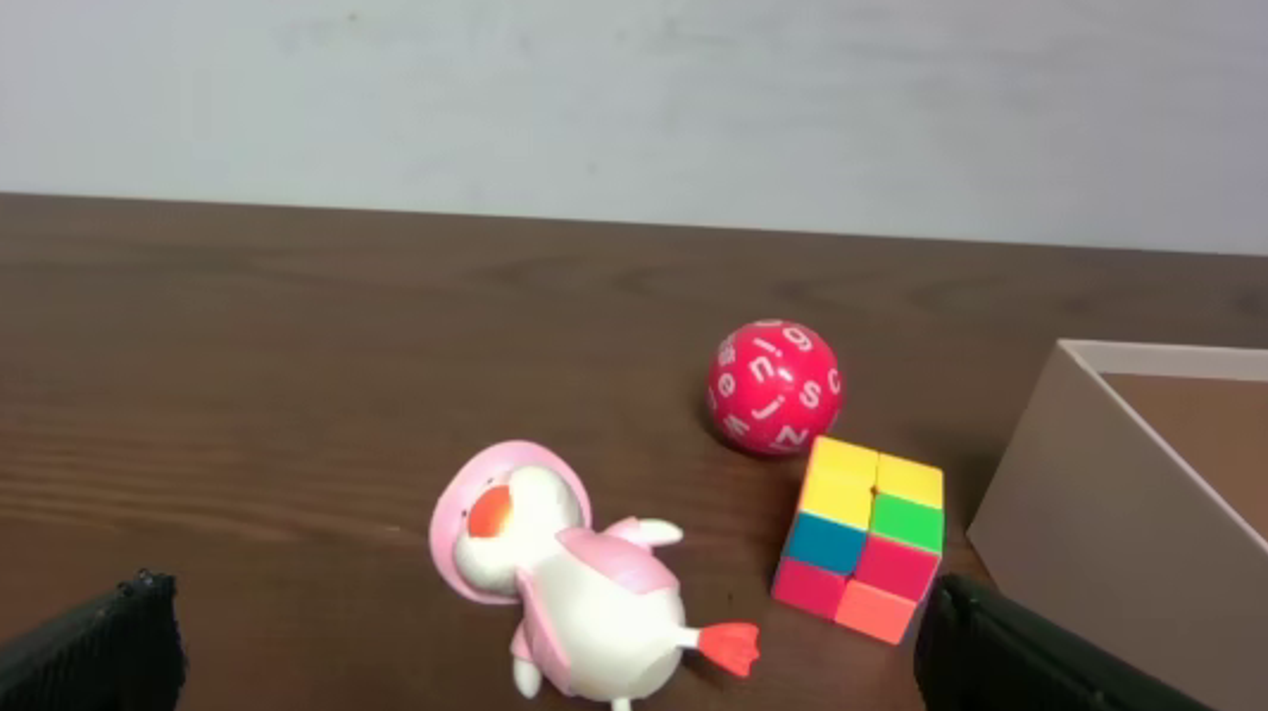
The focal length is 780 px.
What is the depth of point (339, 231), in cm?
57.5
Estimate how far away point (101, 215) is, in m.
0.585
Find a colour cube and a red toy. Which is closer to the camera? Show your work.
Colour cube: pixel (857, 567), depth ≈ 27.8 cm
Red toy: pixel (774, 381), depth ≈ 34.5 cm
Depths: 27.8 < 34.5
Closer: colour cube
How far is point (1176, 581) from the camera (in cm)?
23.3
